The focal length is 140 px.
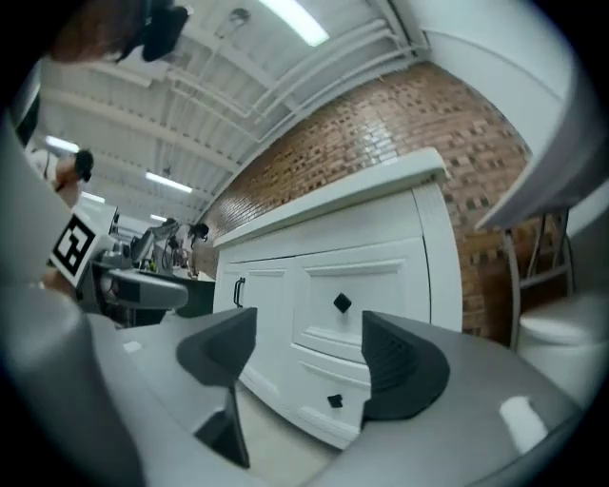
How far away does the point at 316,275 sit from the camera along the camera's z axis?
12.57 inches

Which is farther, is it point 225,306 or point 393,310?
point 225,306

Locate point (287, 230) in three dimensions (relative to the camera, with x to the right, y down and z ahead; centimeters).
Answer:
(-5.5, -3.3, 41.9)

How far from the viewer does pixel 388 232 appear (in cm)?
23.7

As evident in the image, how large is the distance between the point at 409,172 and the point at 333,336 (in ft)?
1.098

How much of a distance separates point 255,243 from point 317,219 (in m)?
0.294

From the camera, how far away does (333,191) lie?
297 mm

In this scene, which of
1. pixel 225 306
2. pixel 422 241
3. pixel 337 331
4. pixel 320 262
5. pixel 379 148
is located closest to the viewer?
pixel 422 241

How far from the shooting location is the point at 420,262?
193 mm

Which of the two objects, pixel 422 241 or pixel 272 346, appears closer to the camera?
pixel 422 241

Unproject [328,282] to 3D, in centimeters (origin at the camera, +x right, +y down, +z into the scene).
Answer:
(4.7, 8.7, 29.5)

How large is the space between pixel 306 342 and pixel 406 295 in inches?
9.22

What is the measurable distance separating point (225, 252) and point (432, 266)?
33.55 inches

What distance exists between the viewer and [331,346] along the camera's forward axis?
0.819ft

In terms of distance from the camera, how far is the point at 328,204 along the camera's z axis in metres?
0.305

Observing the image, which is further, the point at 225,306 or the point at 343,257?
the point at 225,306

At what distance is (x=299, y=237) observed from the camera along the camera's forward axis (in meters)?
0.383

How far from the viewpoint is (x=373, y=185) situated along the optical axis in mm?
239

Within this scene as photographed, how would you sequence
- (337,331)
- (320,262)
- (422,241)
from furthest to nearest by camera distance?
(320,262), (337,331), (422,241)

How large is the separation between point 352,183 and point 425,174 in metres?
0.136

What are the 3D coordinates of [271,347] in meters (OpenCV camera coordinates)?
(-0.100, 0.305, 0.352)

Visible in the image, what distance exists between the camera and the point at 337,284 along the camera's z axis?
0.281 meters

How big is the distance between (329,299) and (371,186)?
9.27 inches
